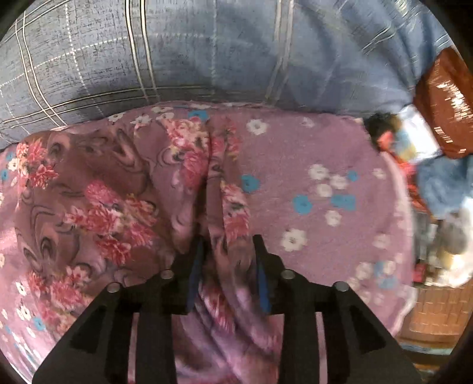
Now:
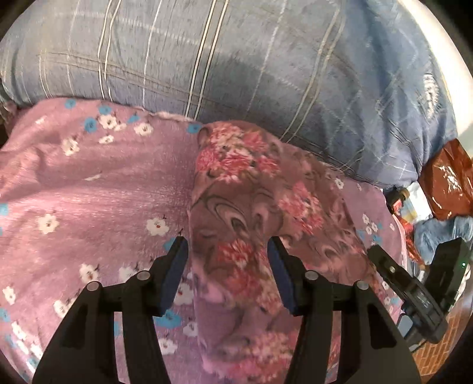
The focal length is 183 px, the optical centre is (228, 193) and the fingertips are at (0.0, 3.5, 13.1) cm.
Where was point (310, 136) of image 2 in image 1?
[176, 79]
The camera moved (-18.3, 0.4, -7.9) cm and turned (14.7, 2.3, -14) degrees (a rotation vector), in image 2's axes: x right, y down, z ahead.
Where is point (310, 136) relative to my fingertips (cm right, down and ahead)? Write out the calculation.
Same point in image 1: (176, 79)
Lens distortion: too large to triangulate
Depth ≈ 29.7 cm
Right of the camera ≈ 14.9 cm
Down from the camera ≈ -10.5 cm
From the fingertips = (right, down, depth) - fingertips = (14.9, -10.5, 29.7) - (0.0, 3.5, 13.1) = (14.9, -14.0, 16.6) cm
Is that point where the fingertips would close? no
